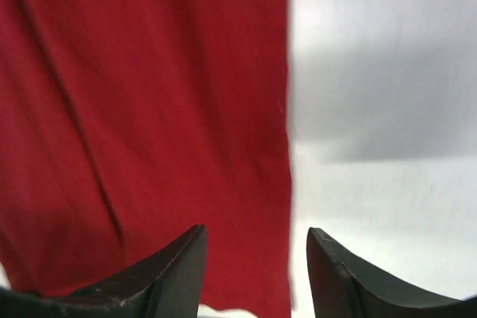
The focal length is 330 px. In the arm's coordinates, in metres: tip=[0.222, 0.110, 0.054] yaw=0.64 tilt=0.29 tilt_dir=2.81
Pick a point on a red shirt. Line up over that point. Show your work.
Red shirt: at (165, 117)
Going straight down, the gripper lands at: (271, 175)
Gap right in the image ≈ -0.057 m
Gap up in the image ≈ 0.032 m
Image right, in the arm's axes = (cos(yaw), sin(yaw)) = (cos(0.64), sin(0.64)) = (0.802, 0.597)
Image up, in the arm's axes = (-sin(yaw), cos(yaw)) = (-0.597, 0.802)
Move = gap right × image right + gap up × image up = -0.057 × (0.802, 0.597) + 0.032 × (-0.597, 0.802) = (-0.065, -0.008) m
Goal = tip + move = (0.222, 0.110) + (-0.065, -0.008) = (0.157, 0.102) m
Length of the move = √((-0.065)² + (-0.008)²) = 0.065 m
Lined up to begin with (within 0.02 m)? 0.065 ≥ 0.02, so no
